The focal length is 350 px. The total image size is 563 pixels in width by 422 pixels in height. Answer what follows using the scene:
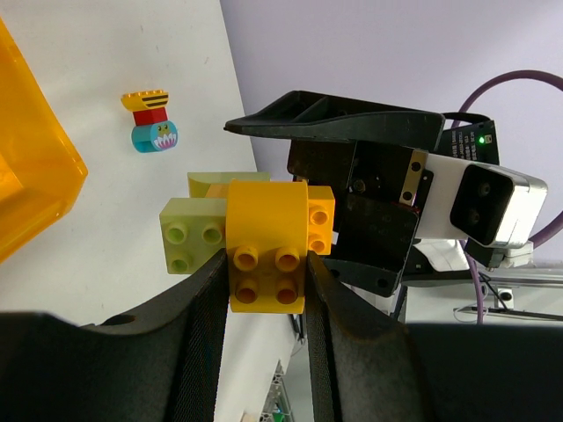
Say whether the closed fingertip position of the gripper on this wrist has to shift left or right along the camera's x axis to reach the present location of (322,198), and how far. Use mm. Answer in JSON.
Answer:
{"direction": "right", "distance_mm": 24}

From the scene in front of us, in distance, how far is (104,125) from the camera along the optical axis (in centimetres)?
42.4

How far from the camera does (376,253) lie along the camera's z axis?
24.1cm

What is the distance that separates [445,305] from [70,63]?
3.308 feet

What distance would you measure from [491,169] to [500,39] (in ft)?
2.053

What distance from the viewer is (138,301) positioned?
0.478 metres

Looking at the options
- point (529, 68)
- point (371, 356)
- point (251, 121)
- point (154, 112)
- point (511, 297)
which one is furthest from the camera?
point (511, 297)

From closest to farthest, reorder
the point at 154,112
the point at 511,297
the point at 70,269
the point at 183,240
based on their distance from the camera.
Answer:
the point at 183,240, the point at 70,269, the point at 154,112, the point at 511,297

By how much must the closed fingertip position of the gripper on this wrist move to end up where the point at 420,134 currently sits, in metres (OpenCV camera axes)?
(0.087, -0.064, 0.049)

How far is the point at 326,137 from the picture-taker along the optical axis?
0.197 m

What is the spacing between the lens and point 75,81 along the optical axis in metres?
0.384

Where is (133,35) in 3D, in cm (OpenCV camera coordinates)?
(-20.3, -24.6, 47.1)

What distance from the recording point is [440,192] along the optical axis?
22.9 cm

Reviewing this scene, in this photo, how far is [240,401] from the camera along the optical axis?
0.793 meters

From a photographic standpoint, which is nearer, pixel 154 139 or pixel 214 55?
pixel 154 139

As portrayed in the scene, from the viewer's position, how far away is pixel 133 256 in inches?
18.48

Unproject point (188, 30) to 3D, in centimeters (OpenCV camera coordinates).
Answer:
(-16.1, -32.2, 60.0)

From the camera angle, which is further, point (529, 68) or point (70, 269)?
point (529, 68)

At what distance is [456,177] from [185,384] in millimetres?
209

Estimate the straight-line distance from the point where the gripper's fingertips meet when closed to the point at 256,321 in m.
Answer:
0.786

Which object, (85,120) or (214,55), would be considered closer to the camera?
(85,120)

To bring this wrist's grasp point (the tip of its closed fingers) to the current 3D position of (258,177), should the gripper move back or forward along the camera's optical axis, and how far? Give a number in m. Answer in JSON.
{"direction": "forward", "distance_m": 0.044}

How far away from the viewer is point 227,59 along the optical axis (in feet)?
2.429

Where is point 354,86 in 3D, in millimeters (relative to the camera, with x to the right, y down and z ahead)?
(167, -284, 767)

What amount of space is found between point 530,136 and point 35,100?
2.849ft

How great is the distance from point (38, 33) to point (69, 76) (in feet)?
0.148

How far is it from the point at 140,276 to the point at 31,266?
159mm
